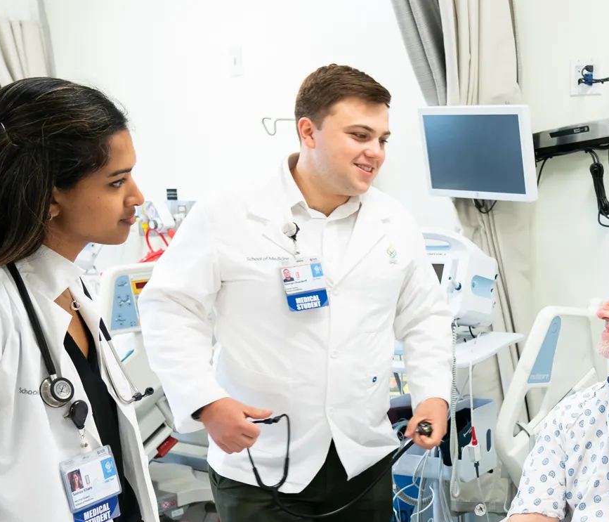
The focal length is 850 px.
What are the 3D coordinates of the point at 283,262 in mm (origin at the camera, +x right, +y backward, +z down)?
(-46, -1889, 4)

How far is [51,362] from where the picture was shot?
1192 mm

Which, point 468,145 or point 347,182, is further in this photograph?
point 468,145

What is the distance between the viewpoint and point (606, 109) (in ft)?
9.24

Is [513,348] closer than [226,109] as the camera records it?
Yes

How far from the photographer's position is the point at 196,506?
341cm

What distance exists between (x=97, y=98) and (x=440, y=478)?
167 cm

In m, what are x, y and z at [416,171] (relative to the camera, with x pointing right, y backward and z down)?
(0.45, -3.41, -0.35)

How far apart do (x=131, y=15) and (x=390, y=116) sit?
5.34 feet

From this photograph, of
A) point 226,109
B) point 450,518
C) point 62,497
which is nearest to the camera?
point 62,497

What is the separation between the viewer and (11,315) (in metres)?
1.15

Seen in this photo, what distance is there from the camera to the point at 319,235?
6.43ft

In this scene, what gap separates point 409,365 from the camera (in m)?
2.02

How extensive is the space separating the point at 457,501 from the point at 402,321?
751 millimetres

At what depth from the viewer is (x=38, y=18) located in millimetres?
4728

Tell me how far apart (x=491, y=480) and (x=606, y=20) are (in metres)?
1.55

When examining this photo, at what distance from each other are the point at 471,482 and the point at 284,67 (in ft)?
6.66

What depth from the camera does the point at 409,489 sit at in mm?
3022

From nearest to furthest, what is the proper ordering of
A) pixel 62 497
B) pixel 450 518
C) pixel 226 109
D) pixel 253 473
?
pixel 62 497 → pixel 253 473 → pixel 450 518 → pixel 226 109

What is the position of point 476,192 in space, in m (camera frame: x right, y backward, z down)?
(0.59, -2.93, -0.24)

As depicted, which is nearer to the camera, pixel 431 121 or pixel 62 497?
pixel 62 497

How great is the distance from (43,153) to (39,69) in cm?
377

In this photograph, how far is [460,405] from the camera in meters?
2.70
